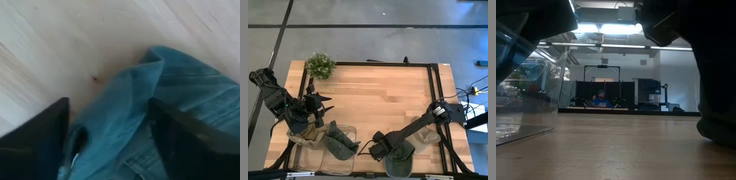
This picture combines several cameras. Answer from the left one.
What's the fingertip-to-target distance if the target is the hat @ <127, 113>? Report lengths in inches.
0.4

